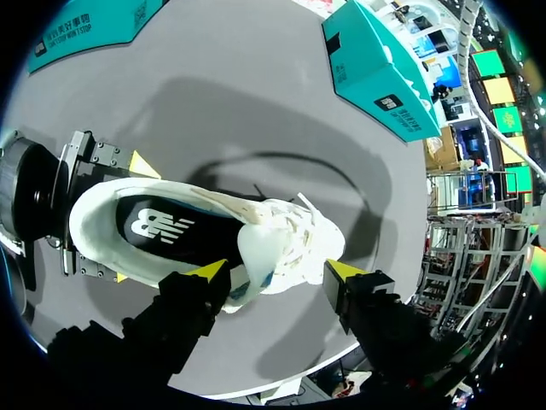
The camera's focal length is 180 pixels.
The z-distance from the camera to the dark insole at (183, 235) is 15.3 centimetres.
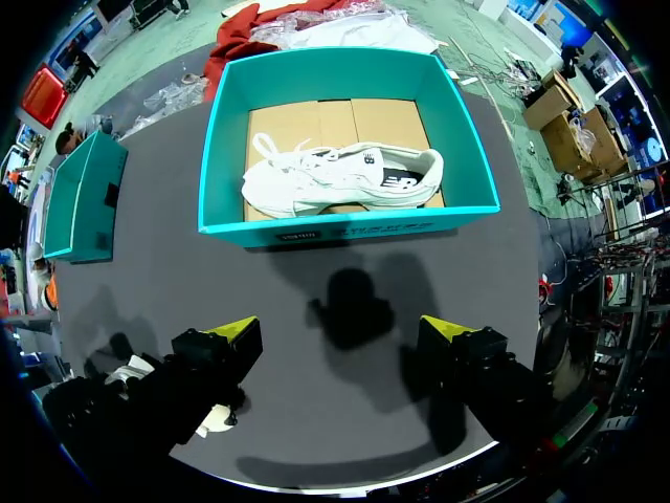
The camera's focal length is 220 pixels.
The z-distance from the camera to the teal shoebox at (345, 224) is 23.9 centimetres.
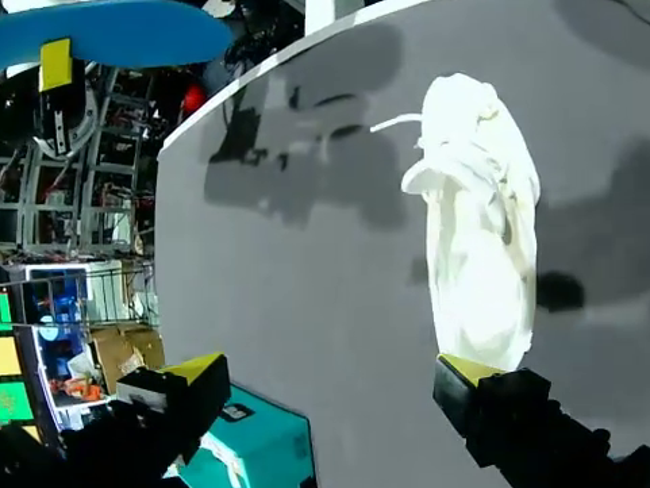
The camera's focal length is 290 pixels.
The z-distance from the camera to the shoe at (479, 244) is 17.3 centimetres.
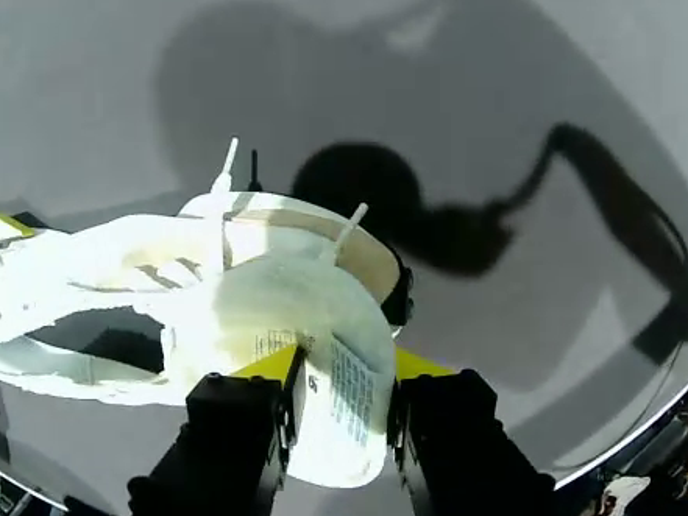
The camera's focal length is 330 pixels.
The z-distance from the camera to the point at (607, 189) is 18.1 centimetres.
